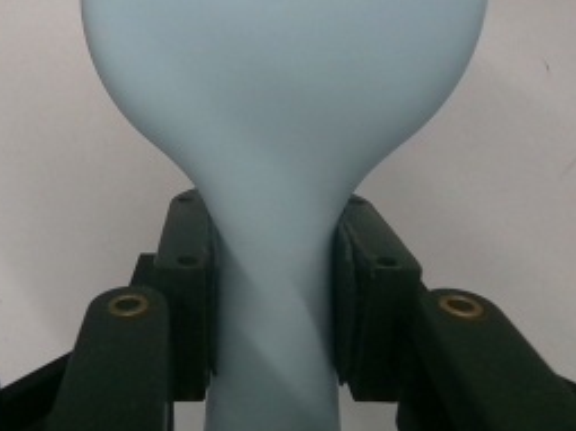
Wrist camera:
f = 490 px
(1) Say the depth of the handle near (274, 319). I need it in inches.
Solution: About 3.2 inches.
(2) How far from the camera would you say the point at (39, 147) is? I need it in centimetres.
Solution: Looks like 19.6 centimetres.
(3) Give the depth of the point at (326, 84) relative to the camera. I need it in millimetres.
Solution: Close to 74 millimetres.
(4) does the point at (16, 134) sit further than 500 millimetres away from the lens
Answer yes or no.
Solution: no
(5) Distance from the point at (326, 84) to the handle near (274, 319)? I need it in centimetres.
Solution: Just about 3.8 centimetres.
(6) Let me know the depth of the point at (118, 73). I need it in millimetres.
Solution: Close to 72 millimetres.
